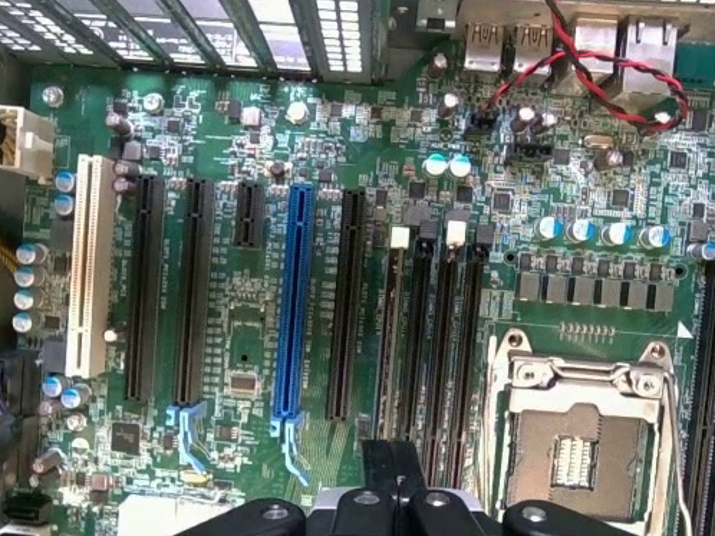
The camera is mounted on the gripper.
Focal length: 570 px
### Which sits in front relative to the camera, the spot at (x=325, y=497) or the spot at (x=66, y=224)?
the spot at (x=325, y=497)

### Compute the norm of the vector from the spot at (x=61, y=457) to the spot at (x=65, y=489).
0.5 inches

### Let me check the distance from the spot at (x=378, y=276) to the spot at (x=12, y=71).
6.6 inches

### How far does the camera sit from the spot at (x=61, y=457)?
9.0 inches

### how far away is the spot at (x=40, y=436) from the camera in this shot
9.0 inches

